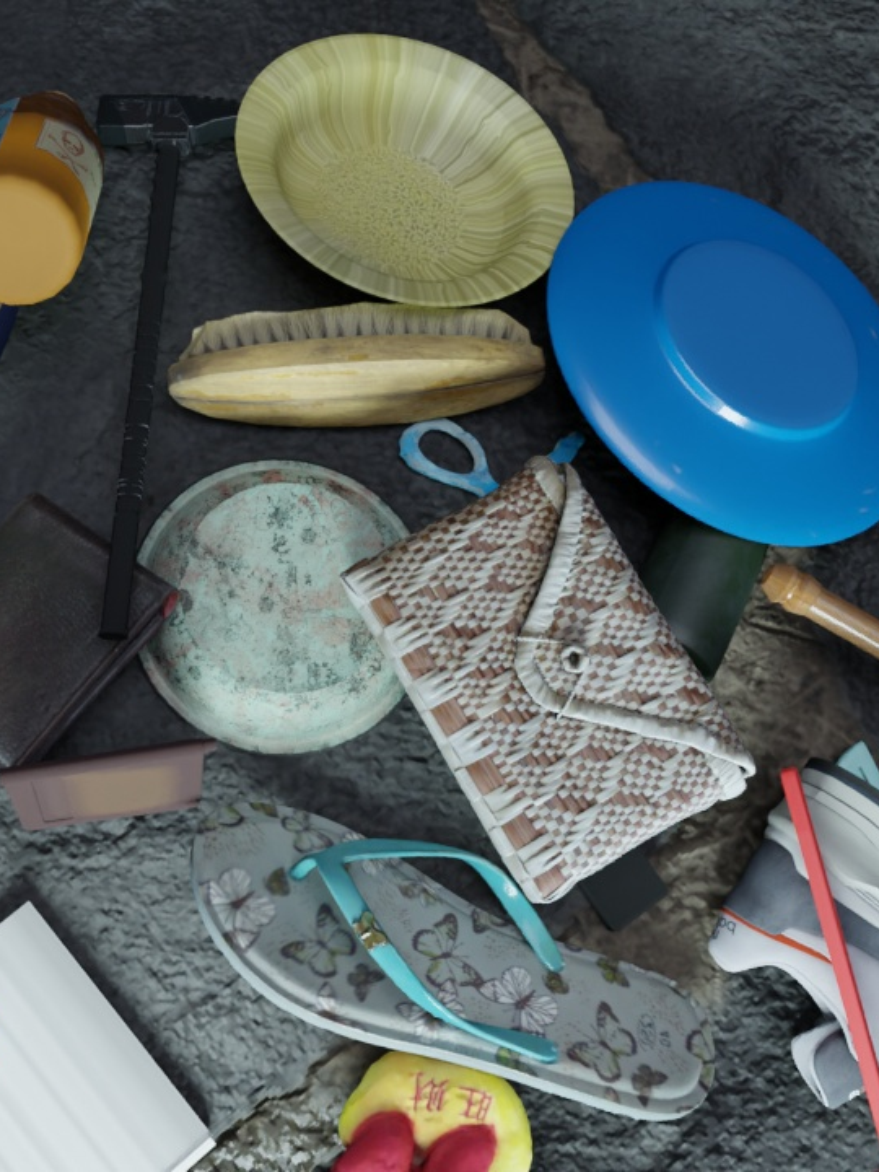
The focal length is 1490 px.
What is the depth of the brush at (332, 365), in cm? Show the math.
Edges: (167, 377), (544, 358)
True size across the line of sight ≈ 19.5 cm
Size in the image = √((544 - 167)² + (377 - 358)²) = 377 px
Distance = focal length · true size / size in the image = 1490 · 19.5 / 377 = 77.1 cm
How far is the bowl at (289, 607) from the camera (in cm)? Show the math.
Edges: (272, 460), (272, 754)
True size across the line of sight ≈ 14.7 cm
Size in the image = 754 - 460 = 294 px
Distance = focal length · true size / size in the image = 1490 · 14.7 / 294 = 74.5 cm
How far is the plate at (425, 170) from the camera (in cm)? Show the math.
Edges: (238, 168), (568, 168)
True size across the line of sight ≈ 17.7 cm
Size in the image = 568 - 238 = 330 px
Distance = focal length · true size / size in the image = 1490 · 17.7 / 330 = 79.9 cm
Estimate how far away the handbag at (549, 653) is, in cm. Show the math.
Edges: (453, 515), (645, 842)
True size across the line of sight ≈ 17.8 cm
Size in the image = √((645 - 453)² + (842 - 515)²) = 379 px
Distance = focal length · true size / size in the image = 1490 · 17.8 / 379 = 70.0 cm
